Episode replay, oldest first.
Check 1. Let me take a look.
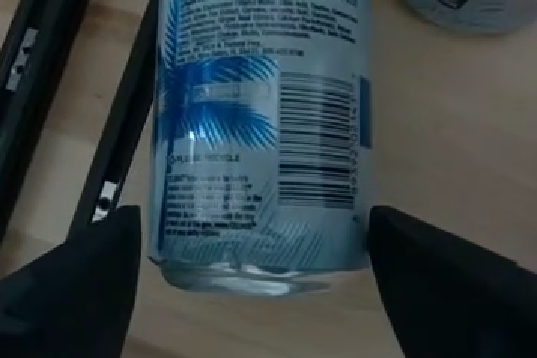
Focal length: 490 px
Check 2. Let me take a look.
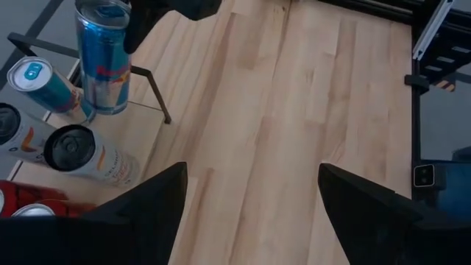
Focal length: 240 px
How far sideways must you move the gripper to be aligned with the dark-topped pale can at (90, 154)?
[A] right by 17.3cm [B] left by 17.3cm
B
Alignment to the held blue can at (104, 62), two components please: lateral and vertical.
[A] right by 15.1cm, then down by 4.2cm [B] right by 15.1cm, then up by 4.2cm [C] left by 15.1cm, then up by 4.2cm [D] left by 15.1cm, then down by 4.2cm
C
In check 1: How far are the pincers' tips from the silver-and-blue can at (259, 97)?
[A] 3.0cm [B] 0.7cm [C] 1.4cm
A
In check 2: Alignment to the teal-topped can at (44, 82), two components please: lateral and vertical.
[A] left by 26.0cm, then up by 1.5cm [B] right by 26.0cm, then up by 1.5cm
A
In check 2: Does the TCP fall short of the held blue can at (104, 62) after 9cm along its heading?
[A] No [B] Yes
B
